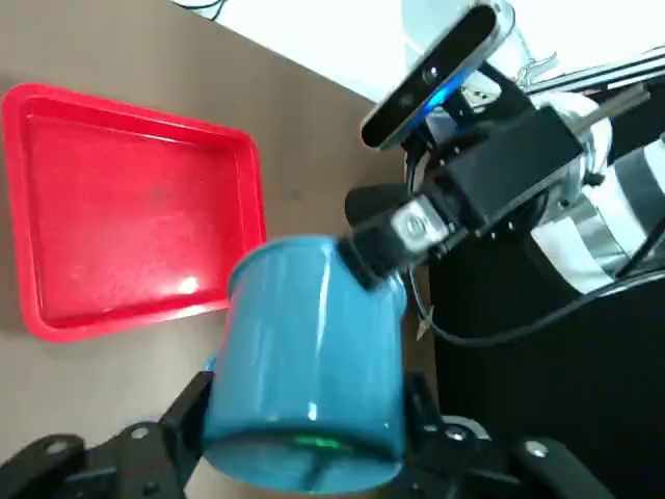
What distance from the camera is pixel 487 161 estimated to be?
0.183 metres

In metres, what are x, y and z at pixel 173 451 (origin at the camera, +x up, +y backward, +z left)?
(-0.052, -0.106, 0.043)

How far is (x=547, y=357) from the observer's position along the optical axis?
1.003 meters

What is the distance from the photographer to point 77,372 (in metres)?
0.436

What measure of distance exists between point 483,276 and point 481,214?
0.972 meters

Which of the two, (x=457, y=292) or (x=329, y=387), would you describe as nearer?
(x=329, y=387)

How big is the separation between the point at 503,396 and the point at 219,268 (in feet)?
2.879

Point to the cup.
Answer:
[312, 352]

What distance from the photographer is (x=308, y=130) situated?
79.2 centimetres

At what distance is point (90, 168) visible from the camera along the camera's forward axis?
1.514ft

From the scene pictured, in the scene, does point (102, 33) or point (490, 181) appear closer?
point (490, 181)

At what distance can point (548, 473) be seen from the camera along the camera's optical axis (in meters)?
0.086

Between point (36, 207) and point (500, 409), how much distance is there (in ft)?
3.709

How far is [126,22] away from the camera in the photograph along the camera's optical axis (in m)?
0.506

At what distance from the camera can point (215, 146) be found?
1.967 ft

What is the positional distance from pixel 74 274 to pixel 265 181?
1.094 ft

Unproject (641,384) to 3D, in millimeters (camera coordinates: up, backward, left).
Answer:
(-287, -888, -683)
